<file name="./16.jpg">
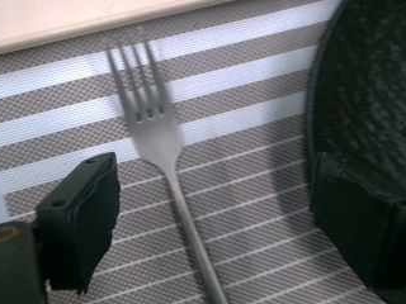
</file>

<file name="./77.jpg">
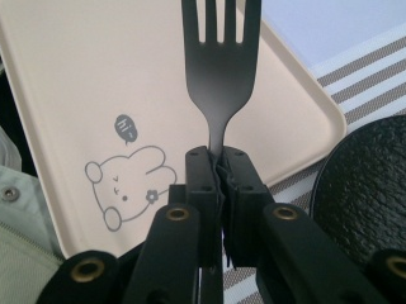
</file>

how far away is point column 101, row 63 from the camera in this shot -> 29.1 cm, roughly.
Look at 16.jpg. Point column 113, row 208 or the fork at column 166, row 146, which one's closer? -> Point column 113, row 208 is closer.
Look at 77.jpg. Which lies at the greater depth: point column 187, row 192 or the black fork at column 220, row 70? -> The black fork at column 220, row 70 is the more distant one.
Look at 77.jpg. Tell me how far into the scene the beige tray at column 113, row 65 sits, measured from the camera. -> Roughly 29.1 cm from the viewpoint.
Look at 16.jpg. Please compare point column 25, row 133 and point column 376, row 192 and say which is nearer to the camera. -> Point column 376, row 192, I think.
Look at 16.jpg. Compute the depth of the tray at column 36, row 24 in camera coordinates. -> Roughly 13.0 cm from the viewpoint.
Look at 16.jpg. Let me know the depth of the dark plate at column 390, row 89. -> Close to 14.8 cm.
